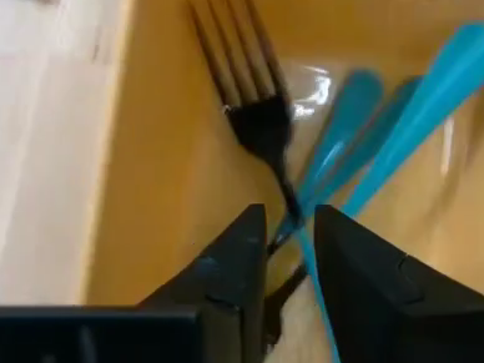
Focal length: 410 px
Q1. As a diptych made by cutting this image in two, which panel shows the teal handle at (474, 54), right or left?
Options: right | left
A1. right

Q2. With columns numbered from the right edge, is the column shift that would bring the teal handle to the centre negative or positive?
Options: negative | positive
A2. positive

